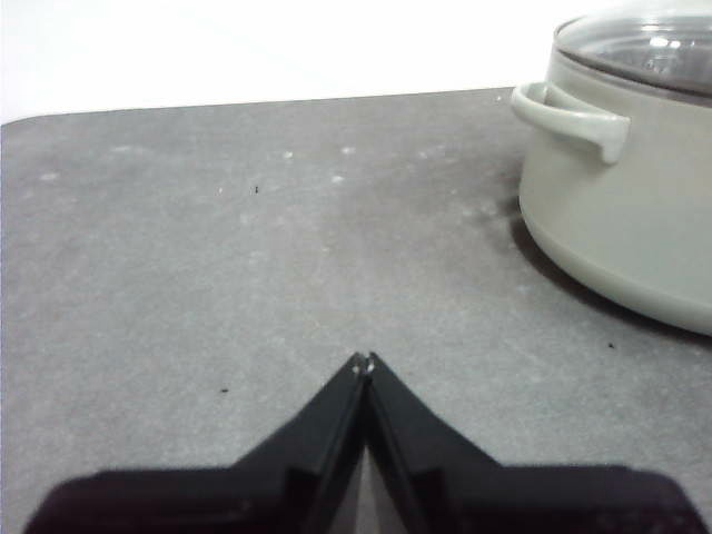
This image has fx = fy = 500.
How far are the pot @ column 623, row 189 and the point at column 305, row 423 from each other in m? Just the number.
0.236

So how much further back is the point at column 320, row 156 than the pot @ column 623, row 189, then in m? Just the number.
0.272

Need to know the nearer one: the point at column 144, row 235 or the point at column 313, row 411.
point at column 313, row 411

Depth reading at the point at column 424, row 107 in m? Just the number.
0.659

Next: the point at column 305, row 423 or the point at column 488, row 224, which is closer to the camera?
point at column 305, row 423

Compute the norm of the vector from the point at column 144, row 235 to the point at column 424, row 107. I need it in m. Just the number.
0.402

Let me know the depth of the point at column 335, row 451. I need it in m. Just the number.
0.083

